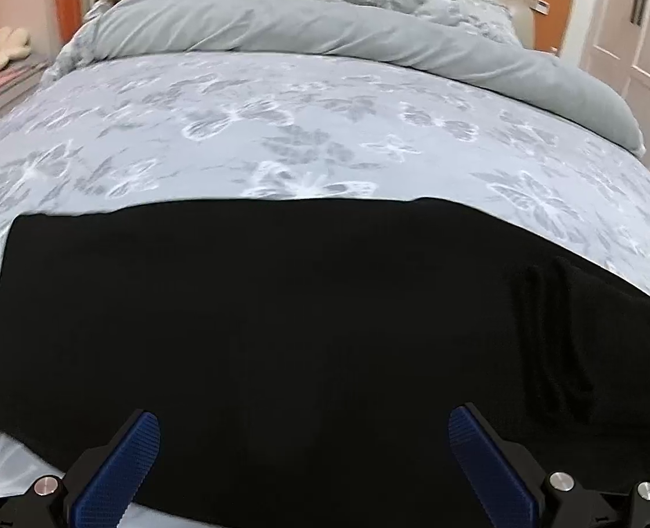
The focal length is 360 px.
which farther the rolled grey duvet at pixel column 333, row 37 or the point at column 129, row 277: The rolled grey duvet at pixel column 333, row 37.
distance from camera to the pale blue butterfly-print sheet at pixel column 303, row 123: 42.3cm.
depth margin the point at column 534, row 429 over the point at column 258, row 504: 3.5cm.
